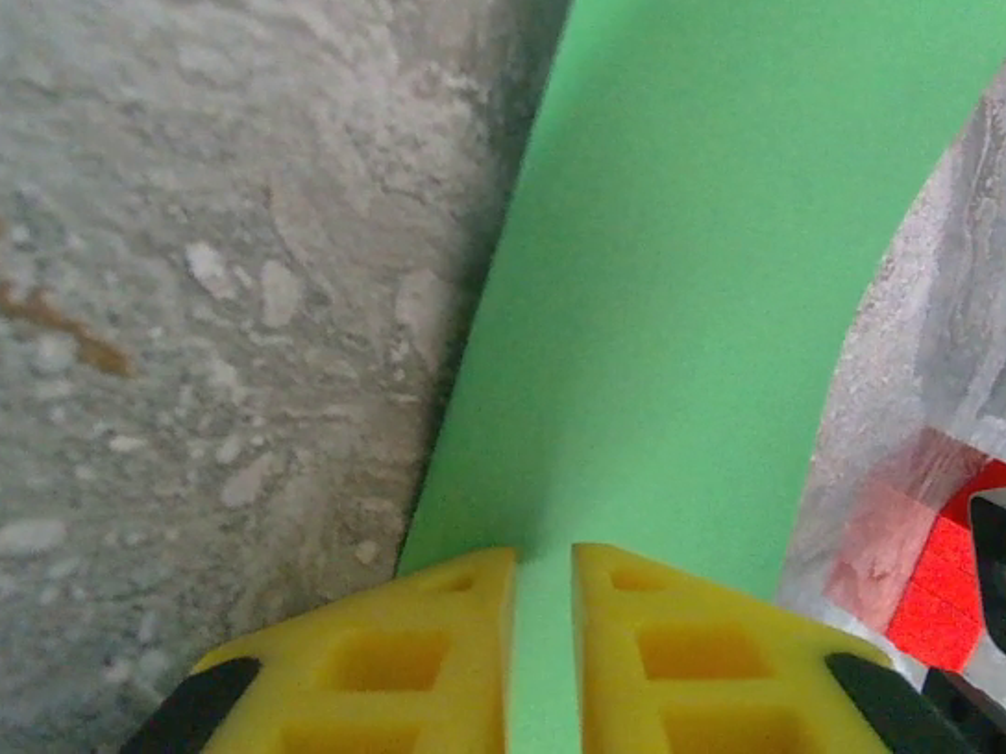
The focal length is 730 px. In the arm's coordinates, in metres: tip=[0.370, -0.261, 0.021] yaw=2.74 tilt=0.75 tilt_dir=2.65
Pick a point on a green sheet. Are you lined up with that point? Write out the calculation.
Green sheet: at (788, 34)
Spot straight below the gripper: (531, 577)
Gap right in the image ≈ 0.037 m
Gap up in the image ≈ 0.063 m
Image right, in the arm's axes = (cos(yaw), sin(yaw)) = (cos(2.74), sin(2.74)) = (-0.920, 0.391)
Image up, in the arm's axes = (-sin(yaw), cos(yaw)) = (-0.391, -0.920)
Move = gap right × image right + gap up × image up = 0.037 × (-0.920, 0.391) + 0.063 × (-0.391, -0.920) = (-0.059, -0.043) m
Goal = tip + move = (0.370, -0.261) + (-0.059, -0.043) = (0.311, -0.304) m
Length of the move = √((-0.059)² + (-0.043)²) = 0.073 m
Lined up (within 0.02 m)? 0.073 ≥ 0.02, so no
